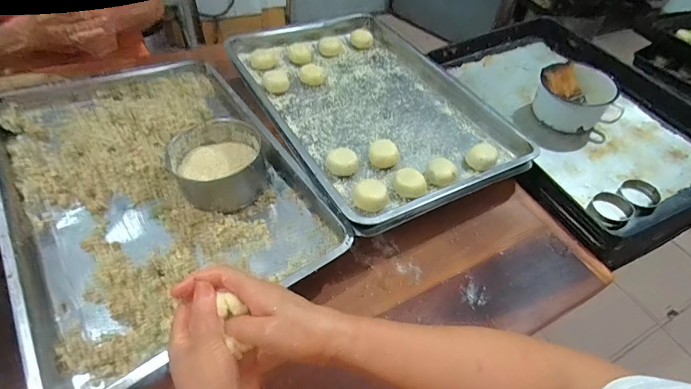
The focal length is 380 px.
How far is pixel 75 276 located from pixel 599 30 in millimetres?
2016

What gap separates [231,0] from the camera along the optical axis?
2.071m

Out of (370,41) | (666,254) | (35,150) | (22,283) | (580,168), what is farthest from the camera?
(666,254)

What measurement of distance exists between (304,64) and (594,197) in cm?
64.9

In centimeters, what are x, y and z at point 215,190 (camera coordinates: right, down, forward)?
(-19.6, -0.6, 57.7)

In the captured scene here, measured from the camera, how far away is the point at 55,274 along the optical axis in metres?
0.513

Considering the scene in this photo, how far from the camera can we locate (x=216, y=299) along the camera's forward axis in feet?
1.100

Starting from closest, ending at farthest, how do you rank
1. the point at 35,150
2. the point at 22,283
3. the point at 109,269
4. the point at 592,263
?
the point at 22,283 → the point at 109,269 → the point at 592,263 → the point at 35,150

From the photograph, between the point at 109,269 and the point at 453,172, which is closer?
the point at 109,269

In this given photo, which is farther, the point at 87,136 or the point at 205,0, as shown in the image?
the point at 205,0

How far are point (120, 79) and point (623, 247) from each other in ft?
3.113

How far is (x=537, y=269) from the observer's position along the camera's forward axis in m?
0.574

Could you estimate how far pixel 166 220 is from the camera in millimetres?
582

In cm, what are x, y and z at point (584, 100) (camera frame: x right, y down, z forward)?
(51.4, -20.1, 79.3)

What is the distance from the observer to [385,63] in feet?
2.901

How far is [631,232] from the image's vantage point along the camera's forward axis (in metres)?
0.627

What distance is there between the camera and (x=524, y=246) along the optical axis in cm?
60.0

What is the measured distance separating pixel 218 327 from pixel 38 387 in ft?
0.779

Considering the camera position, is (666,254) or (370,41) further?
(666,254)

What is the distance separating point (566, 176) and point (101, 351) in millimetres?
796

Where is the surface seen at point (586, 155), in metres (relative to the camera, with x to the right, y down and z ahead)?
(0.487, -0.079, 0.744)

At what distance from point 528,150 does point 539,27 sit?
487mm

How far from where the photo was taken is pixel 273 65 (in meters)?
0.849
